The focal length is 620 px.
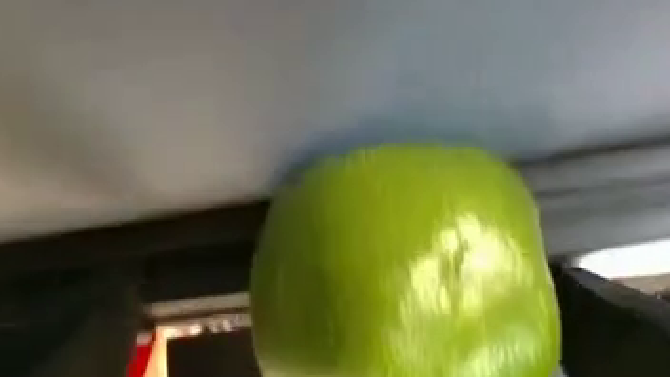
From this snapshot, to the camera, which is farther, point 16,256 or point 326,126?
point 16,256

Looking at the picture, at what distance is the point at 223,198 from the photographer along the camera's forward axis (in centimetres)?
13.4

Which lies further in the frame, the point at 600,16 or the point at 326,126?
the point at 326,126

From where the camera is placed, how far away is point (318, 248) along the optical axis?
0.09 meters

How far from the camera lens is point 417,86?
9.2cm

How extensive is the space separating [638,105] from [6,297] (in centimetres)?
15.1

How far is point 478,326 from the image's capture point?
8.8 centimetres

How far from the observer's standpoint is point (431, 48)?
0.270ft

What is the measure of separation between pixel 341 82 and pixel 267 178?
0.133 feet

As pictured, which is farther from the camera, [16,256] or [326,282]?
[16,256]

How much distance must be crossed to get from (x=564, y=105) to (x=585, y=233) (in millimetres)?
34

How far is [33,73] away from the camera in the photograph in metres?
0.08

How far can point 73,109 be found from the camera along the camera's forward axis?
8.8cm

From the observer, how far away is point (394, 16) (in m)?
0.07

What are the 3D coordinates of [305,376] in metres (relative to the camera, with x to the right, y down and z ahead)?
(-0.005, 0.028, 0.092)

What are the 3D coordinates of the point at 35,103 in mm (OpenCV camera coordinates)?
(-42, -12, 84)

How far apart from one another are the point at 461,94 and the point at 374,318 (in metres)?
0.04

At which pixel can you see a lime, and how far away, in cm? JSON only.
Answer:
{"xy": [400, 290], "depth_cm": 8.6}
